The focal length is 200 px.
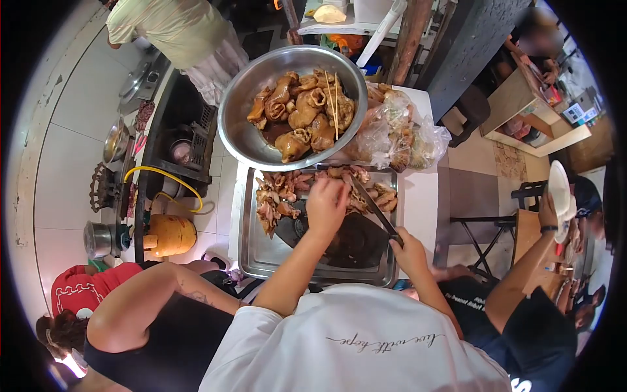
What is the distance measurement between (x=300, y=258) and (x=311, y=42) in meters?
1.522

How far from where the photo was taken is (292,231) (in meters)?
0.529

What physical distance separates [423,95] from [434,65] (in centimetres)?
14.1

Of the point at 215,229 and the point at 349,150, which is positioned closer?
the point at 349,150

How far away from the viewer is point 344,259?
50.1 centimetres

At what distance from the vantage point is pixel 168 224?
3.497ft

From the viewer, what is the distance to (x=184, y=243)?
1227mm

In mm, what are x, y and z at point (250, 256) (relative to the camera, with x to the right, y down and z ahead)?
(-184, 154, 551)

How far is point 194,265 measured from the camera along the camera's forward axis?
1.313 m

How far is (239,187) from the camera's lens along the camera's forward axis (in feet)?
1.891

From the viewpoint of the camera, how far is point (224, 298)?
1.311ft

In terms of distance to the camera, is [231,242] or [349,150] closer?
[349,150]

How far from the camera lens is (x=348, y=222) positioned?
517mm

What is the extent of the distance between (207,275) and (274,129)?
497 mm

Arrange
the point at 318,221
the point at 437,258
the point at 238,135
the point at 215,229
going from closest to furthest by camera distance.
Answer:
the point at 318,221 → the point at 238,135 → the point at 437,258 → the point at 215,229

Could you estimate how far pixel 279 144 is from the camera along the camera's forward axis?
54.4 centimetres

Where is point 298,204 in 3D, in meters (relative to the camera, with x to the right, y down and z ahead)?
(-0.039, 0.000, 0.535)

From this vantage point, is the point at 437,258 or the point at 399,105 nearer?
the point at 399,105

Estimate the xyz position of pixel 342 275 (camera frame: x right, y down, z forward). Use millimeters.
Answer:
(80, 195, 521)

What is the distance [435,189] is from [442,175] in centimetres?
94.3

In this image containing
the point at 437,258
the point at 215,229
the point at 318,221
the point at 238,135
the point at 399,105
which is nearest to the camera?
the point at 318,221

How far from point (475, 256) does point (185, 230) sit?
2.091 meters

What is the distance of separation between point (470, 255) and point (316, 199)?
1.361 metres
